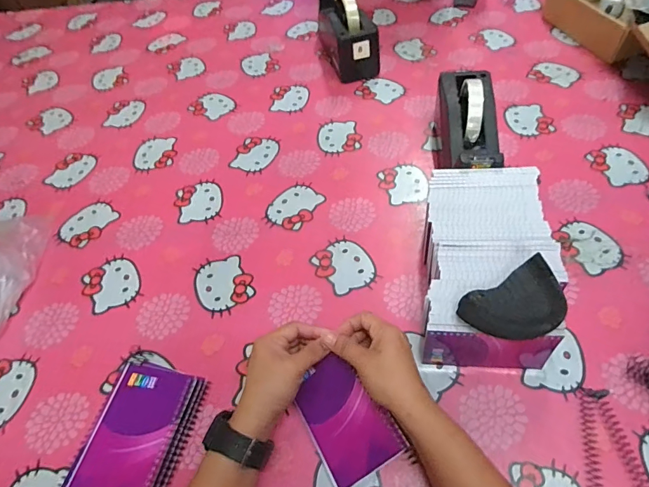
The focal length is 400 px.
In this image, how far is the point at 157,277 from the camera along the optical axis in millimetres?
572

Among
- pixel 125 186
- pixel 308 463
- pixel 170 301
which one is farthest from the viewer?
pixel 125 186

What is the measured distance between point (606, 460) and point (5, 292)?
0.718 metres

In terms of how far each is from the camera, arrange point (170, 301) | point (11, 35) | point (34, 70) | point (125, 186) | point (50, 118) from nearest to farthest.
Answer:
point (170, 301) → point (125, 186) → point (50, 118) → point (34, 70) → point (11, 35)

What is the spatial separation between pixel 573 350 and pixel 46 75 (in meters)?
1.110

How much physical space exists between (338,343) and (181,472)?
0.691 ft

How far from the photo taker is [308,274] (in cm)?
54.4

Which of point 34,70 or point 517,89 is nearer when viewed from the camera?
point 517,89

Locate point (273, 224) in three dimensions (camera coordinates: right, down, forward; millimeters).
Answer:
(-73, -28, 599)

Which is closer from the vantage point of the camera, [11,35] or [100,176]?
[100,176]

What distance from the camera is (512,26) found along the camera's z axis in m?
0.819

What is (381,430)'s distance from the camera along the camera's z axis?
0.401m

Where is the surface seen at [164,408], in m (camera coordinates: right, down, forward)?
(-0.164, 0.171, 0.436)

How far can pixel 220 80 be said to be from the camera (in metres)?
0.827

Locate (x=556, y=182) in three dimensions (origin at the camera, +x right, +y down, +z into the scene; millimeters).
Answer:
(342, -90, 568)

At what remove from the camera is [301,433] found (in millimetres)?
426

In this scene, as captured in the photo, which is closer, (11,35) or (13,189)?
(13,189)

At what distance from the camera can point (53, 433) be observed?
473mm

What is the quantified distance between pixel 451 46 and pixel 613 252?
525 millimetres

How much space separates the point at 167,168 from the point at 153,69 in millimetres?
321

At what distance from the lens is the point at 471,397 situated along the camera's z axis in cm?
42.9

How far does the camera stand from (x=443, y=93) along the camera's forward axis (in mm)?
581
